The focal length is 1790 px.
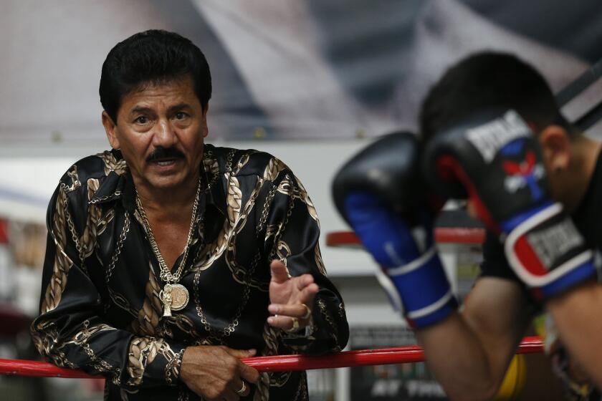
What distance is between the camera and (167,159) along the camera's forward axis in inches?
164

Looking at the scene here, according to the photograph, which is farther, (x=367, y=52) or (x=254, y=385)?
(x=367, y=52)

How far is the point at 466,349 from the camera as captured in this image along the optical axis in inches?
125

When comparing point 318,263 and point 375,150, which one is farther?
point 318,263

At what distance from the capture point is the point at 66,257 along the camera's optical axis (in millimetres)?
4217

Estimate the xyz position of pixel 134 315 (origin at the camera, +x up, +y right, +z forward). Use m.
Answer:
(-0.27, -0.40, 4.27)

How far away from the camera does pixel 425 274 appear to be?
3.02 m

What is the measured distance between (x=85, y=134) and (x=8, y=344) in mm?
2027

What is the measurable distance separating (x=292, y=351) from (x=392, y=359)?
1.16 feet

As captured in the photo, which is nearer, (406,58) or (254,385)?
(254,385)

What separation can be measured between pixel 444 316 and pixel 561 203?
0.91 feet

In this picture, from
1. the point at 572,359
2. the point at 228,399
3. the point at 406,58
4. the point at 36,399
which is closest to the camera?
the point at 572,359

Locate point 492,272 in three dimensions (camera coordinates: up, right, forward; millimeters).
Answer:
(-138, 368, 3444)

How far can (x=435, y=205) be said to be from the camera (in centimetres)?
314

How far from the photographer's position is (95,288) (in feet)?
13.9

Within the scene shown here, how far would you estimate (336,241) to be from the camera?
22.7 ft

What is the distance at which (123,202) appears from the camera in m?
4.30

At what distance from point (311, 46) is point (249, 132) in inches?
18.1

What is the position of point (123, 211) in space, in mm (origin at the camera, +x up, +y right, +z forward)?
(-27, -427, 4314)

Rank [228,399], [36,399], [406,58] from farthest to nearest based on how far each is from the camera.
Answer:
[36,399]
[406,58]
[228,399]

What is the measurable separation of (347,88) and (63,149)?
4.46 feet

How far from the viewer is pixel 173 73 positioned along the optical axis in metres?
4.19

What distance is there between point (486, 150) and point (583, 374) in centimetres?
60
